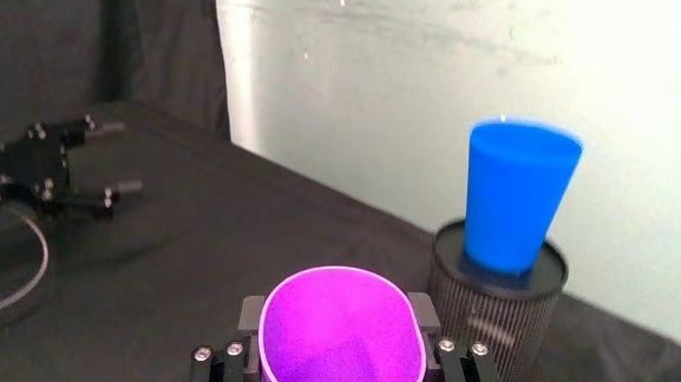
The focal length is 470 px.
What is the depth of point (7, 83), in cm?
75.1
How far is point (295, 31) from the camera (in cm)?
93.0
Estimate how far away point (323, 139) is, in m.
0.98
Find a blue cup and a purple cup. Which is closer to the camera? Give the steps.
Blue cup: pixel (522, 162), depth ≈ 25.0 cm
Purple cup: pixel (341, 344), depth ≈ 16.7 cm
Comparison: 16.7 < 25.0
Closer: purple cup
